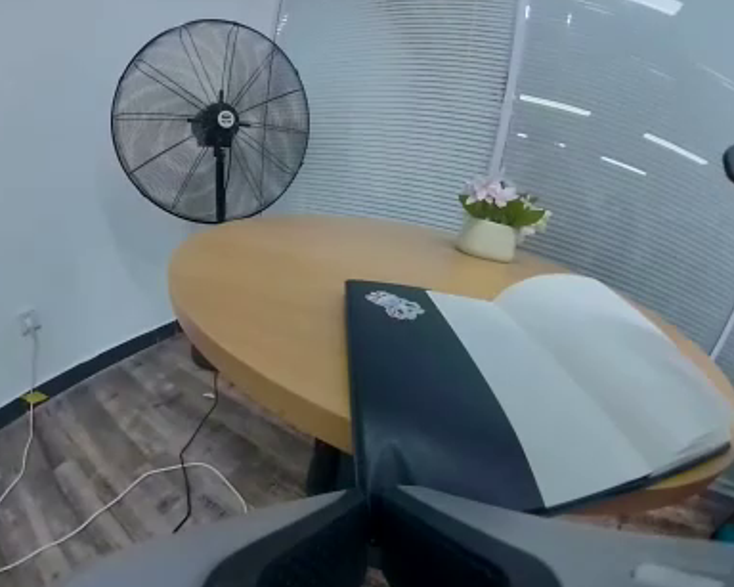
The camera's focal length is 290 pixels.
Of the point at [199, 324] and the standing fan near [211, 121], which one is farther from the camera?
standing fan near [211, 121]
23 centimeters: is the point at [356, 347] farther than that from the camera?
Nope
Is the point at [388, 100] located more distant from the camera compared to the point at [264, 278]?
Yep
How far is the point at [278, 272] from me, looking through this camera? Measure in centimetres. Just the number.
30.2
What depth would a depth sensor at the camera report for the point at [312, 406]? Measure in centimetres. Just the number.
12.6
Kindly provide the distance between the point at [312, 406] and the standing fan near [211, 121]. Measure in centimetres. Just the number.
124.4
